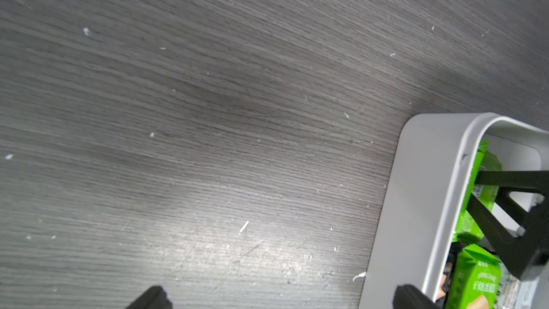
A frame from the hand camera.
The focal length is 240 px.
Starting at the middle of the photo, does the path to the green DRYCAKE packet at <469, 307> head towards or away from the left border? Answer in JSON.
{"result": "away from"}
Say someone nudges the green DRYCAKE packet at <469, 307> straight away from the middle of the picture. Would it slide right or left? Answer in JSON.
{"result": "right"}
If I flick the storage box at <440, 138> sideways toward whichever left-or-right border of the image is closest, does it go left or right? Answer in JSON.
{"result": "right"}
